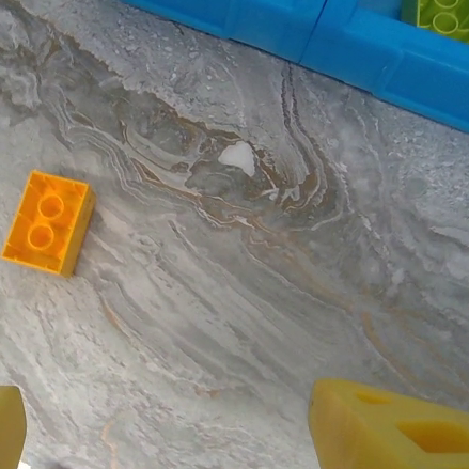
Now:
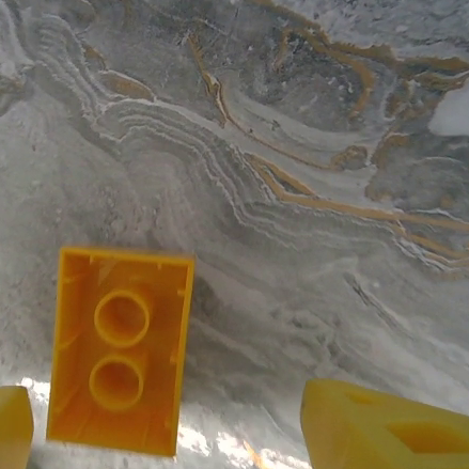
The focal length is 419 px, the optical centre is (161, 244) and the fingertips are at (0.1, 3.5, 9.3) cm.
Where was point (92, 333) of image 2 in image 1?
[35, 212]
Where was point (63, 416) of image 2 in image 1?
[10, 250]
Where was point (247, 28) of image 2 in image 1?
[143, 104]
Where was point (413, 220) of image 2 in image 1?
[206, 200]
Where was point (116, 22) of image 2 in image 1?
[84, 92]
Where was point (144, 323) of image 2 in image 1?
[60, 210]
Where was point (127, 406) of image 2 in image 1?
[43, 248]
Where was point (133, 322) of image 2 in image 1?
[55, 209]
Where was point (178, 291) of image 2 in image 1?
[79, 196]
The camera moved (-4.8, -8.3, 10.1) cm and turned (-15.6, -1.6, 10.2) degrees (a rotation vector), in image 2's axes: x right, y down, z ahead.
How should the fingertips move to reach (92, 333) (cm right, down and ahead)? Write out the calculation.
In image 1: (35, 212)
Lens distortion: small
With the camera's turn undone = (35, 212) rotated by (15.6, 1.6, -10.2) degrees = (27, 117)
Parallax in y = 117 - 333 = -216 px
Pixels from centre = 117 - 244 = -127 px
Depth = (focal length * move down - pixels from centre * move ahead) / parallax = (419 * (-8.3) - (-127) * 10.1) / (-216) = (-3477.7 - (-1282.7)) / (-216) = -2195 / (-216) = 10.2 cm
Right of the camera = (x - centre x) * depth / focal length = (92 - 161) * 10.2 / 419 = -1.7 cm
Down from the camera = (y - centre y) * depth / focal length = (333 - 244) * 10.2 / 419 = 2.2 cm
Offset = (right, down, depth) - fingertips = (-1.7, 2.2, 10.2) - (0.1, 3.5, 9.3) = (-1.8, -1.3, 0.9) cm
Between the fingers? maybe
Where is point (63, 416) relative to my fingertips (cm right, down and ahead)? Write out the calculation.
In image 1: (10, 250)
Lens distortion: small
With the camera's turn undone = (10, 250) rotated by (15.6, 1.6, -10.2) degrees = (13, 161)
Parallax in y = 161 - 416 = -255 px
Pixels from centre = 161 - 244 = -83 px
Depth = (focal length * move down - pixels from centre * move ahead) / parallax = (419 * (-8.3) - (-83) * 10.1) / (-255) = (-3477.7 - (-838.3)) / (-255) = -2639.4 / (-255) = 10.4 cm
Right of the camera = (x - centre x) * depth / focal length = (63 - 161) * 10.4 / 419 = -2.4 cm
Down from the camera = (y - centre y) * depth / focal length = (416 - 244) * 10.4 / 419 = 4.3 cm
Offset = (right, down, depth) - fingertips = (-2.4, 4.3, 10.4) - (0.1, 3.5, 9.3) = (-2.5, 0.8, 1.1) cm
Between the fingers? maybe
